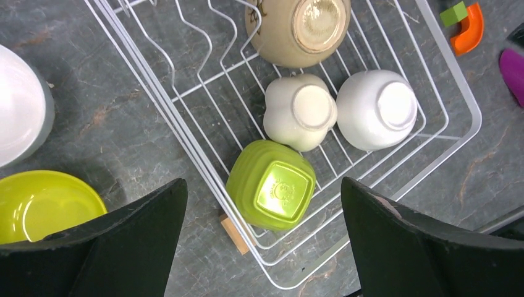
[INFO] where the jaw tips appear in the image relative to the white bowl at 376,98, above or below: below
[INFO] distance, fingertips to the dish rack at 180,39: 25.3 cm
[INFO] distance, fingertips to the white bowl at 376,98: 22.6 cm
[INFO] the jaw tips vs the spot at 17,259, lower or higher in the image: higher
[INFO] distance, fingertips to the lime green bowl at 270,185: 13.3 cm
